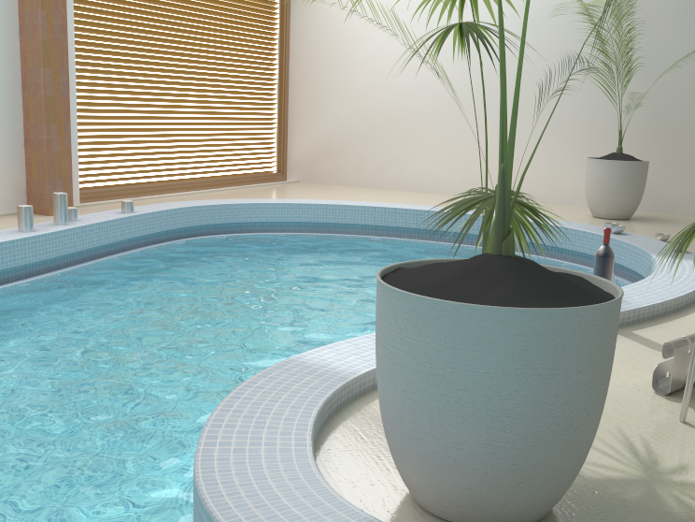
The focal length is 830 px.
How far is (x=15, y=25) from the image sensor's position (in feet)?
24.7

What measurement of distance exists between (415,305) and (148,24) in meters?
8.53

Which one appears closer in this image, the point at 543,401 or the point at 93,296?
the point at 543,401

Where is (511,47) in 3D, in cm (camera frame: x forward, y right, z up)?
(1047, 204, 266)

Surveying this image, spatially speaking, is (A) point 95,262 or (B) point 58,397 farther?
(A) point 95,262

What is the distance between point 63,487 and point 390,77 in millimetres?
9149

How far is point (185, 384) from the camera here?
4.02m

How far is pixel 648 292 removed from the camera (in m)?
4.97

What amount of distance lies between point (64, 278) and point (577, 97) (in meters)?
6.63

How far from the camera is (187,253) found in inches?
296

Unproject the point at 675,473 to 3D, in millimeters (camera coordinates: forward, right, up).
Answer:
(2609, 1038, -672)

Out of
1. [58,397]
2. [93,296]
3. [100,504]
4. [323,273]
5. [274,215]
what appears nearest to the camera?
[100,504]

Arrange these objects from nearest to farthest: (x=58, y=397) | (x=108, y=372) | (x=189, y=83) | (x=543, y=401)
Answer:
(x=543, y=401) < (x=58, y=397) < (x=108, y=372) < (x=189, y=83)

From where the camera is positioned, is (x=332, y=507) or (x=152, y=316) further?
(x=152, y=316)

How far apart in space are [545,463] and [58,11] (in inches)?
272

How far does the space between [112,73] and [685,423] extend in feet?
25.8

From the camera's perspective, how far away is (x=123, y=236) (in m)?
7.35

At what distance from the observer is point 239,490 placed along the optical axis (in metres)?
2.20

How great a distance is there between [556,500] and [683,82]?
28.0 ft

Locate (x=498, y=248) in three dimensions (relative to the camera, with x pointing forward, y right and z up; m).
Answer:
(2.24, 0.41, 0.03)

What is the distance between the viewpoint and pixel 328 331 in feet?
16.7

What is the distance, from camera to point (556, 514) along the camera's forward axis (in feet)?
7.57

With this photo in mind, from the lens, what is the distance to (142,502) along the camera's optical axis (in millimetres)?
2809
